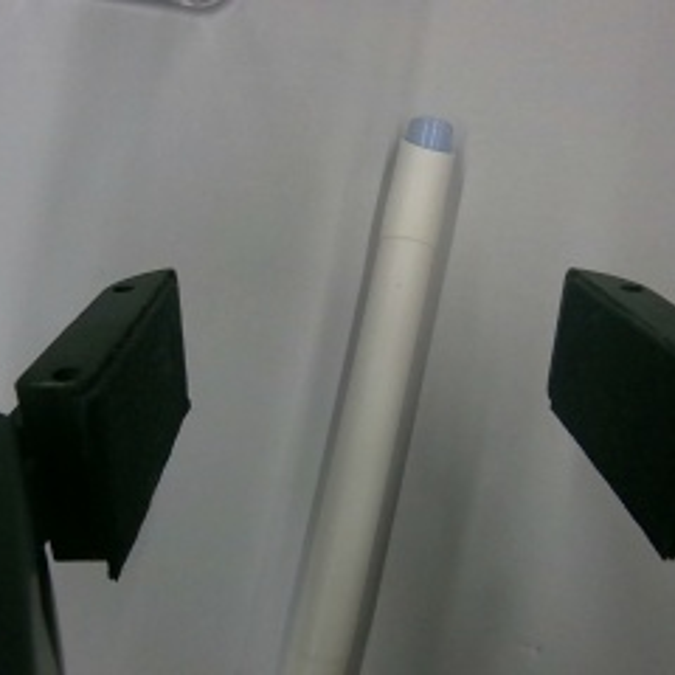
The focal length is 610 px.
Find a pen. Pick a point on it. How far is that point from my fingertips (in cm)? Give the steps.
Where the fingertips would meet: pixel (380, 348), depth ≈ 11.2 cm
Pen: pixel (383, 381), depth ≈ 13.6 cm
Forward = object depth - fingertip depth = 13.6 - 11.2 = 2.4 cm
Right of the fingertips ≈ 0.3 cm
Down from the fingertips ≈ 0.8 cm
Straight-line distance = √(forward² + right² + down²) = √(2.4² + 0.3² + 0.8²) = 2.5 cm
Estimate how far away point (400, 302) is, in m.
0.136
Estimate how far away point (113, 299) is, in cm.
9.4
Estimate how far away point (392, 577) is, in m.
0.143
